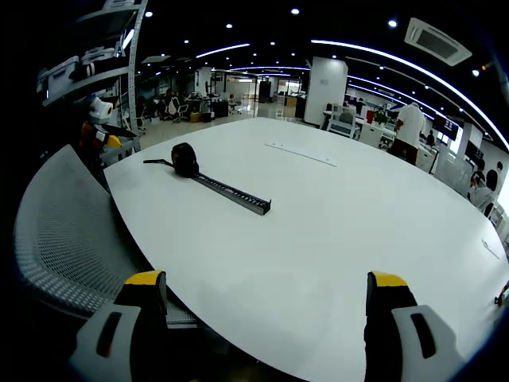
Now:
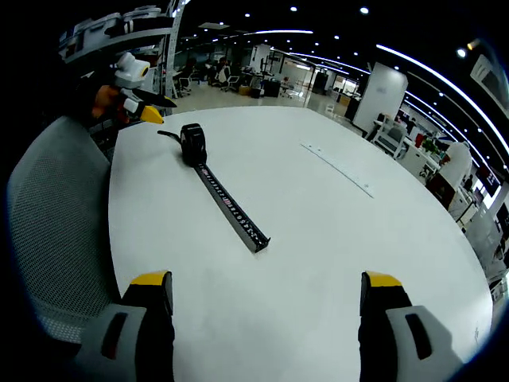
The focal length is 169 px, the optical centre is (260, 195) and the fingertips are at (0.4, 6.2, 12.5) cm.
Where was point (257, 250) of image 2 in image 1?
[265, 212]
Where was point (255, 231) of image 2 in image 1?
[258, 200]
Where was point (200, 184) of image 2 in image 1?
[201, 187]
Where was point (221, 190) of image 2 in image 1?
[221, 185]
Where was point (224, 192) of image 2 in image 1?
[224, 185]
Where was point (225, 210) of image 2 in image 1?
[229, 196]
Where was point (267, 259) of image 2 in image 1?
[273, 216]
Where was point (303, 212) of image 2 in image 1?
[286, 185]
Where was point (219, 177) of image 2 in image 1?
[215, 178]
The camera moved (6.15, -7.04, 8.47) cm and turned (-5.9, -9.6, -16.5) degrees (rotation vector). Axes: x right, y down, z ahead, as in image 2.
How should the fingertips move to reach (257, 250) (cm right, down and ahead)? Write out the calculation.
Same point in image 1: (265, 212)
Lens distortion: small
With the camera's turn undone = (265, 212) rotated by (5.9, 9.6, 16.5) degrees = (291, 200)
Disparity in y = 200 − 250 = -50 px
Pixels from centre = 200 − 195 = 5 px
Depth = (focal length × move down − pixels from centre × move ahead) ÷ disparity = (169 × (-7.04) − 5 × 8.47) ÷ (-50) = (-1189.76 − 42.35) ÷ (-50) = -1232.11 ÷ (-50) = 24.6 cm
Right of the camera ≈ -0.4 cm
Down from the camera ≈ 8.3 cm
Offset = (right, down, depth) − fingertips = (-0.4, 8.3, 24.6) − (0.4, 6.2, 12.5) = (-0.8, 2.1, 12.1) cm
Would closing now pinch that exact spot? no
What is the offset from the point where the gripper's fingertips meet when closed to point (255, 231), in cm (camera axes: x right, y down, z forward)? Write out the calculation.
Same point in image 1: (258, 200)
Lens distortion: small
With the camera's turn undone = (258, 200) rotated by (5.9, 9.6, 16.5) degrees = (287, 186)
Disparity in y = 186 − 231 = -45 px
Pixels from centre = 186 − 195 = -9 px
Depth = (focal length × move down − pixels from centre × move ahead) ÷ disparity = (169 × (-7.04) − (-9) × 8.47) ÷ (-45) = (-1189.76 − (-76.23)) ÷ (-45) = -1113.53 ÷ (-45) = 24.7 cm
Right of the camera = (x − centre x) × depth ÷ focal length = (255 − 260) × 24.7 ÷ 169 = -0.7 cm
Down from the camera = (y − centre y) × depth ÷ focal length = (231 − 195) × 24.7 ÷ 169 = 5.3 cm
Offset = (right, down, depth) − fingertips = (-0.7, 5.3, 24.7) − (0.4, 6.2, 12.5) = (-1.1, -0.9, 12.2) cm
Would closing now pinch that exact spot? no
